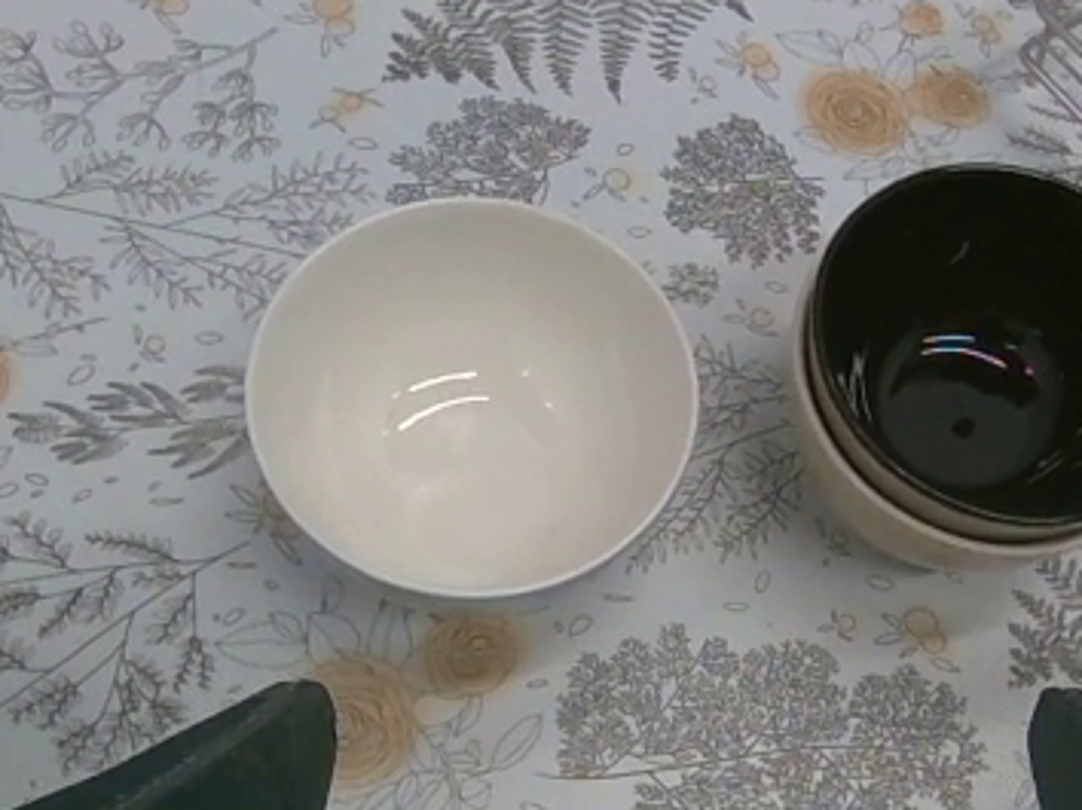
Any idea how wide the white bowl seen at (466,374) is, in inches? Best guess: 4.6 in.
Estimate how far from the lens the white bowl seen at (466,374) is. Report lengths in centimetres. It's roughly 35.8 cm from the lens.
